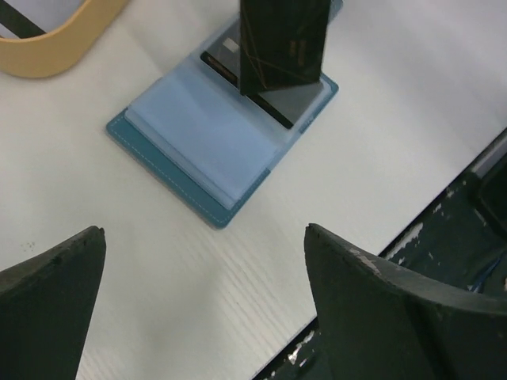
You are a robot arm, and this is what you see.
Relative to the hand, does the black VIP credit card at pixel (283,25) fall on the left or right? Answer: Right.
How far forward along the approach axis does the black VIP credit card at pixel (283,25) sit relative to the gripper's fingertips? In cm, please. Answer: Roughly 10.6 centimeters.
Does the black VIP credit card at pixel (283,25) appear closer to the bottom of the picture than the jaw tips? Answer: No.
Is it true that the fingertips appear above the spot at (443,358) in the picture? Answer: Yes.
